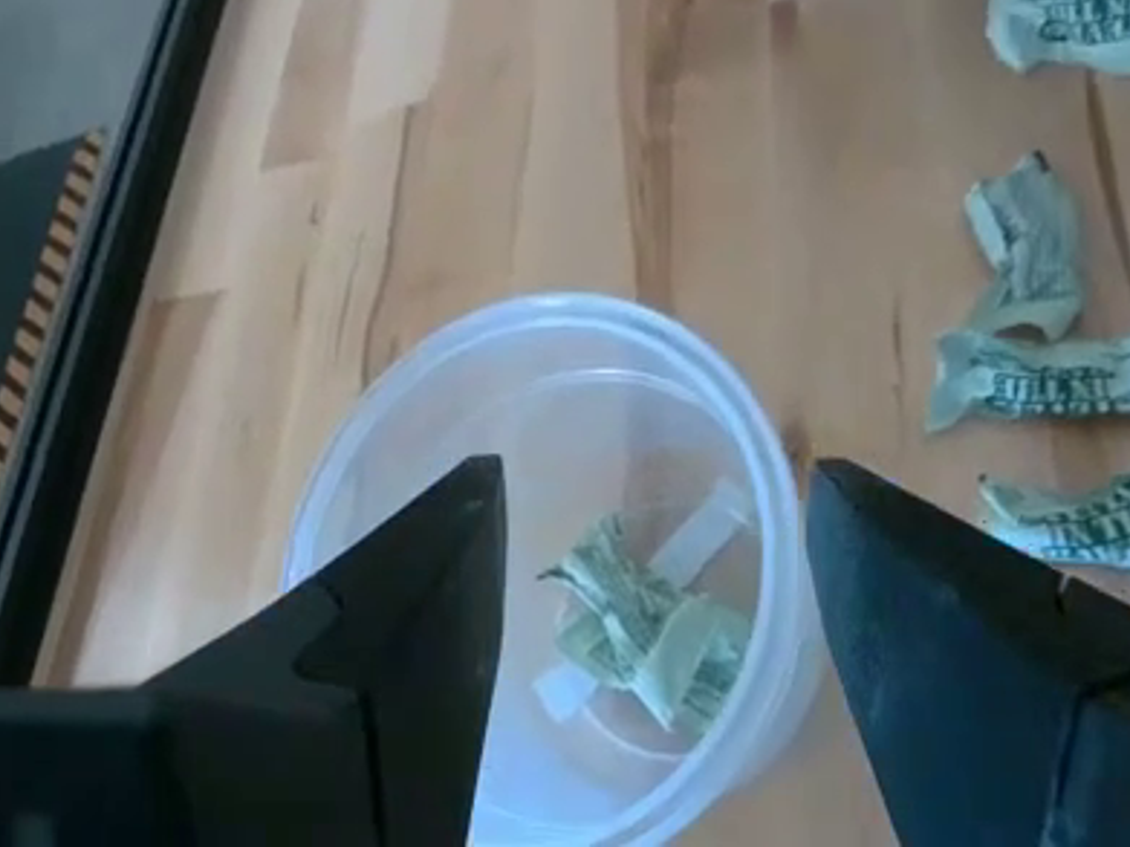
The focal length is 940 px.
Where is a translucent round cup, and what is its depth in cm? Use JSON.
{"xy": [562, 383], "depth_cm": 19.9}
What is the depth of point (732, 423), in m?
0.163
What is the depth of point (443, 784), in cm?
7.7
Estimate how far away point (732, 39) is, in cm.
30.7
